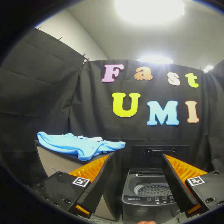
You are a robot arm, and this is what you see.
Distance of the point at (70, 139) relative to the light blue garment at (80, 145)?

12.5cm

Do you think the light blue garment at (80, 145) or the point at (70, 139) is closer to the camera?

the light blue garment at (80, 145)

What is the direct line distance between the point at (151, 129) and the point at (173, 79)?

78.4cm

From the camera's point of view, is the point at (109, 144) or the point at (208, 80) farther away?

the point at (208, 80)

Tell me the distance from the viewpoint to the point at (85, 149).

32.4cm

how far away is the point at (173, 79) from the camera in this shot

105.1cm

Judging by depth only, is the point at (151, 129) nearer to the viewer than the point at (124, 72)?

yes

